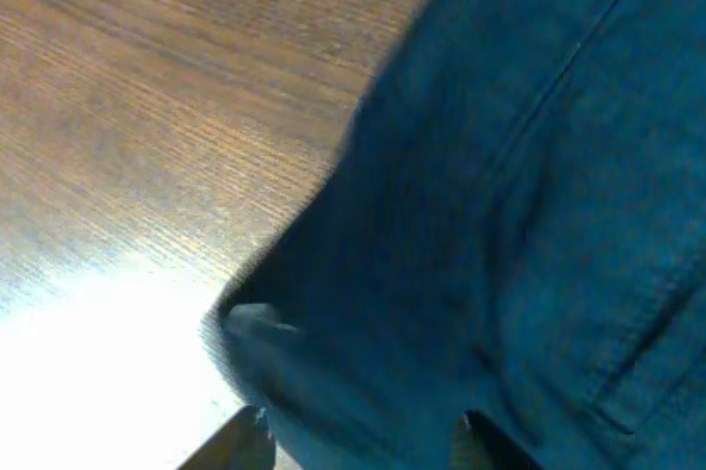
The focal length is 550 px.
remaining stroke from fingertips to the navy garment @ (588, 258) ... 7.8 centimetres.
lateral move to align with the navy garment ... Right by 7.0 centimetres.
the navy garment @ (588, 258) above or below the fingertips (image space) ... Above.
